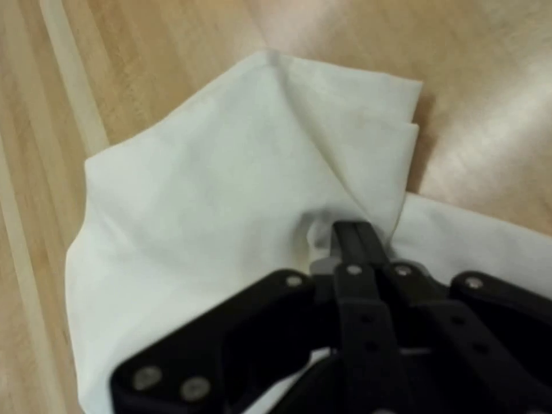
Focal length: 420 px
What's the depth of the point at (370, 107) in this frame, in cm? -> About 16.8 cm
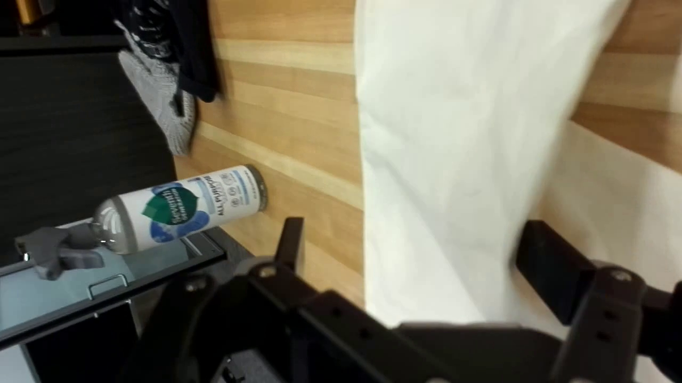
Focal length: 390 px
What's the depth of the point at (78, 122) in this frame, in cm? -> About 88.8 cm
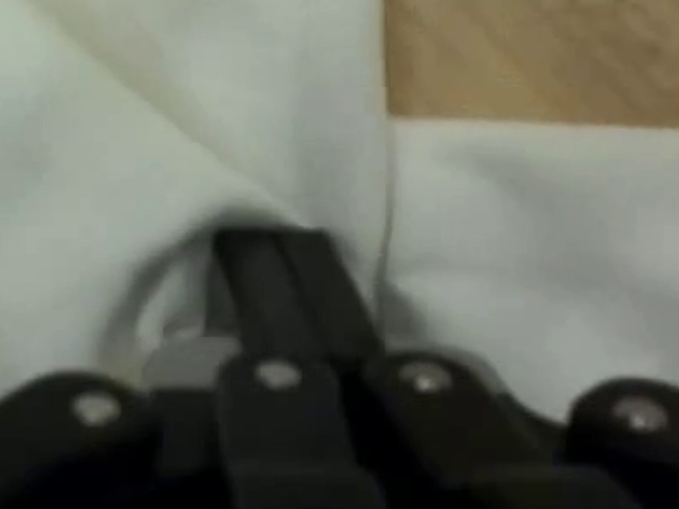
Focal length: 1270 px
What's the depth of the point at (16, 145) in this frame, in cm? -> About 17.1 cm
